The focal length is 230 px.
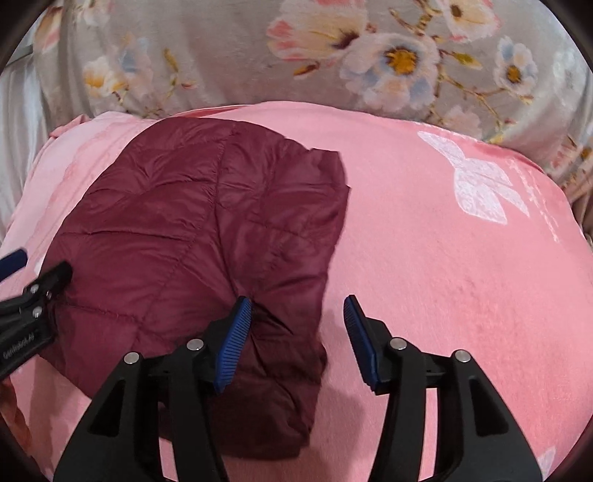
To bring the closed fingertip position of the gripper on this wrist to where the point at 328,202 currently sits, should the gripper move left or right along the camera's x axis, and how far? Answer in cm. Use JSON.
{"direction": "right", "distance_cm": 2.1}

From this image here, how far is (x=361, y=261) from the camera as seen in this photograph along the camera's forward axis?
192mm

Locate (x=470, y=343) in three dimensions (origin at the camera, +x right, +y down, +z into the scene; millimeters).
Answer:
(140, 83, 129)

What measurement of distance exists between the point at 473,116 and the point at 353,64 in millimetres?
313

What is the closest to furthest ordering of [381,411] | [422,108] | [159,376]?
[159,376] < [381,411] < [422,108]

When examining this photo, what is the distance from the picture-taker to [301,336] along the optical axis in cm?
11.2

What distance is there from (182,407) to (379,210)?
238 millimetres

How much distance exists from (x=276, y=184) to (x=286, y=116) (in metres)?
0.279

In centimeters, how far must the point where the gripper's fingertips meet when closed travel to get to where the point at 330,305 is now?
4.2

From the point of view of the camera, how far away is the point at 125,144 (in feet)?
1.095

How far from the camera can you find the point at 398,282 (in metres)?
0.174

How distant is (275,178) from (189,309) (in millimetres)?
106

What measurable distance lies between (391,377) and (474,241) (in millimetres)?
231

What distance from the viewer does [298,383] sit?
4.04 inches

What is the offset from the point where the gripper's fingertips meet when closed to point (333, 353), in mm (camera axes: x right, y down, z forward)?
(23, 37, 5)

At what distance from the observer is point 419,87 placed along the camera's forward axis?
1.141ft

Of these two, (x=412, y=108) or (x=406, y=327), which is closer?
(x=406, y=327)

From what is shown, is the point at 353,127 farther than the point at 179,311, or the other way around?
the point at 353,127

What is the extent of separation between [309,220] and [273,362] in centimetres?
8.6

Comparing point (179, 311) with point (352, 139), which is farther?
point (352, 139)

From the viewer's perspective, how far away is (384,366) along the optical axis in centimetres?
6.7

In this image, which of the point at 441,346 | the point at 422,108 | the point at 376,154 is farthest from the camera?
the point at 422,108

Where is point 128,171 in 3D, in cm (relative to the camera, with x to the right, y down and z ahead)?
(-15.0, -6.2, 15.7)

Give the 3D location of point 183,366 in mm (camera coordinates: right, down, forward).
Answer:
(-37, 42, 60)

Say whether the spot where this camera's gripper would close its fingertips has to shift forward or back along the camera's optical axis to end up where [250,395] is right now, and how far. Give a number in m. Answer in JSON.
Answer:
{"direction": "back", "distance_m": 0.037}

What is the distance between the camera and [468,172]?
0.306m

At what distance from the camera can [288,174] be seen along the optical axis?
0.162m
